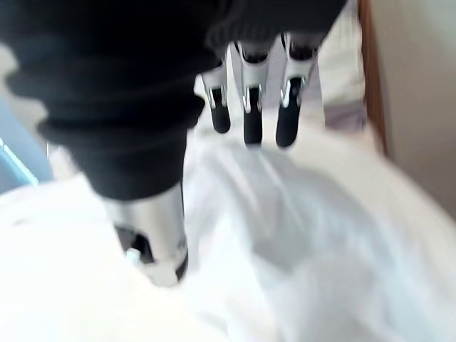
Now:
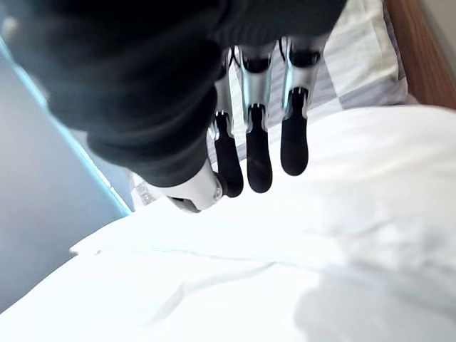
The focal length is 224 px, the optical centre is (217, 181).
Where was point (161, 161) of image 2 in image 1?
on the gripper
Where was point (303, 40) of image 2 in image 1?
on the gripper
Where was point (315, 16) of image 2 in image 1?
on the gripper
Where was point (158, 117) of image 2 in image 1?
on the gripper
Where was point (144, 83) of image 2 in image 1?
on the gripper
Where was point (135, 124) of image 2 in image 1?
on the gripper
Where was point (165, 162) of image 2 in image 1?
on the gripper
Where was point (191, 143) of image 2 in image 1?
on the gripper
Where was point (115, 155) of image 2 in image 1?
on the gripper
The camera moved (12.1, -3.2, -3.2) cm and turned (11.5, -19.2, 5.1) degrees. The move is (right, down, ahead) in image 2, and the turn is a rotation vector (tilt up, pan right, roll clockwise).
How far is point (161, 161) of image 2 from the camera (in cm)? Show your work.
In image 1: it moves with the camera, so can't triangulate
Estimated depth ≈ 7.9 cm
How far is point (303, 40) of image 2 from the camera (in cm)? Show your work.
In image 1: it moves with the camera, so can't triangulate
Estimated depth ≈ 11.0 cm
